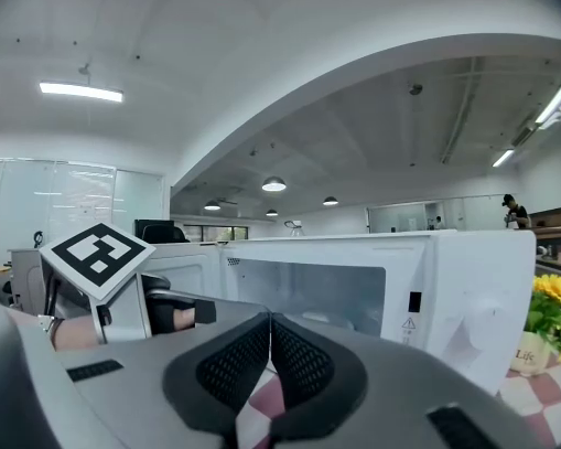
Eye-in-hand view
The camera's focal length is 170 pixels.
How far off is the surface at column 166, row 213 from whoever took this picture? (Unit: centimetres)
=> 281 centimetres
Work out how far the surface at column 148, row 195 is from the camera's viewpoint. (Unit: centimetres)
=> 262 centimetres
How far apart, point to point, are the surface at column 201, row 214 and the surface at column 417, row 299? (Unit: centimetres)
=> 635 centimetres
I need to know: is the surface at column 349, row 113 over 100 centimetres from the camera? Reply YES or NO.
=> YES
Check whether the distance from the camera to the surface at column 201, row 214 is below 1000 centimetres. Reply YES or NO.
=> YES
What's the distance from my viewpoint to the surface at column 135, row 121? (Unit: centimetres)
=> 234 centimetres
